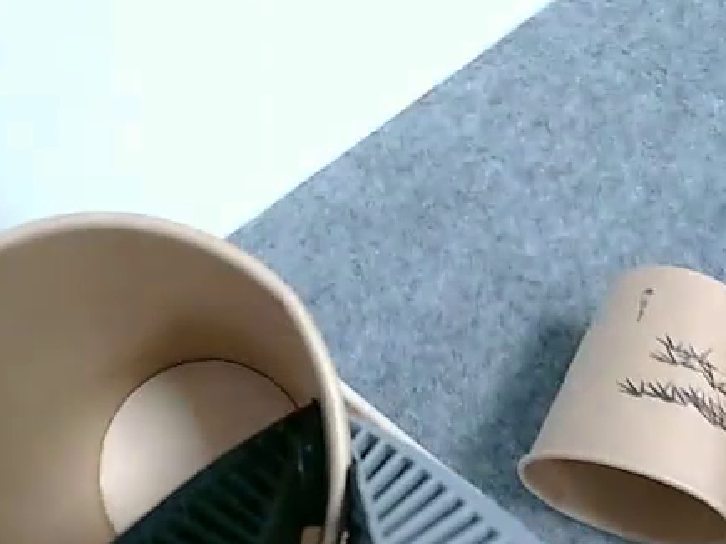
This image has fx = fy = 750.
1. What's the distance between point x=544, y=472 and point x=629, y=283 in millimeters?
79
2. Calculate the distance from point x=537, y=332 to point x=409, y=246. Measure in millimeters.
80
3. Of point x=629, y=283 and point x=409, y=246, which one is farther from the camera?
point x=409, y=246
